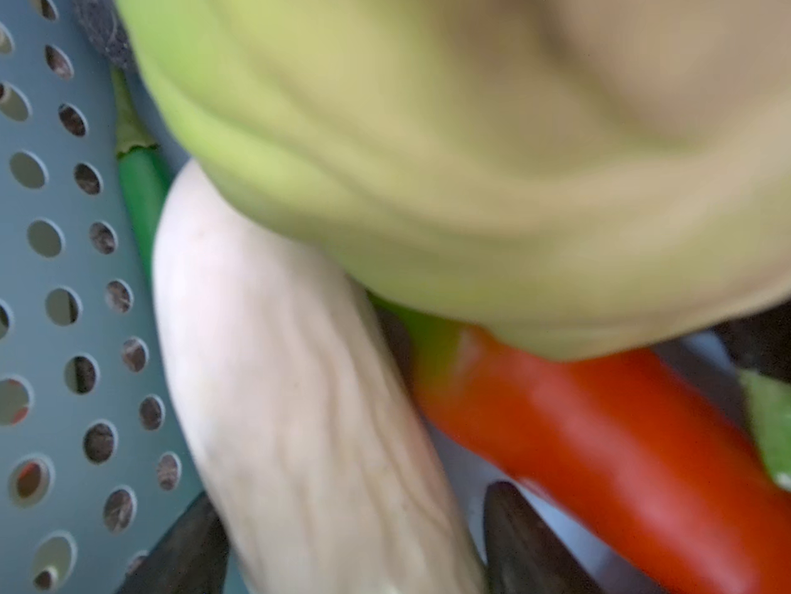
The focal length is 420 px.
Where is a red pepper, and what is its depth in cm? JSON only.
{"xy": [636, 435], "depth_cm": 8.1}
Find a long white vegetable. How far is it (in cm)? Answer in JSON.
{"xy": [297, 363], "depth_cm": 7.5}
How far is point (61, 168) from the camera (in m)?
0.100
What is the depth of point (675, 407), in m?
0.083
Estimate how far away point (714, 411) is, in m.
0.086
